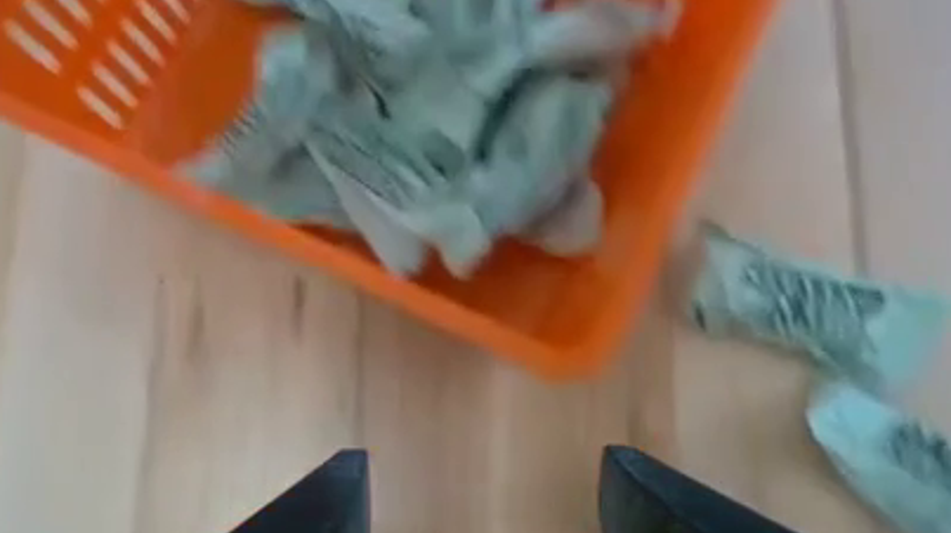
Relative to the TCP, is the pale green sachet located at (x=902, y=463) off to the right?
Yes

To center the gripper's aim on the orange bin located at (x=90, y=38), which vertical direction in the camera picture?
Up

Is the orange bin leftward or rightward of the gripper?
Left

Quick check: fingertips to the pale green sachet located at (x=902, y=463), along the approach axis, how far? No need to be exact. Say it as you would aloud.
Fifty millimetres

